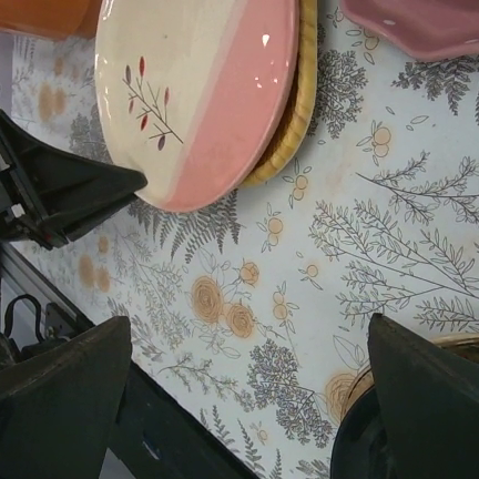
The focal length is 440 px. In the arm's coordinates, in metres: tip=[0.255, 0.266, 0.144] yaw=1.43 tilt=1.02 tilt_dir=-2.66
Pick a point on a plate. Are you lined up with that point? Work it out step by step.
Plate: pixel (194, 74)
Spot straight below the gripper: (413, 287)
Gap right in the image ≈ -0.142 m
Gap up in the image ≈ 0.136 m
Image right, in the arm's axes = (cos(yaw), sin(yaw)) = (cos(1.43), sin(1.43)) = (0.140, 0.990)
Image up, in the arm's axes = (-sin(yaw), cos(yaw)) = (-0.990, 0.140)
Move = gap right × image right + gap up × image up = -0.142 × (0.140, 0.990) + 0.136 × (-0.990, 0.140) = (-0.155, -0.122) m
Target = tip + move = (0.255, 0.266) + (-0.155, -0.122) = (0.100, 0.144) m
Length of the move = √((-0.155)² + (-0.122)²) = 0.197 m
Lined up (within 0.02 m)? 0.197 ≥ 0.02, so no
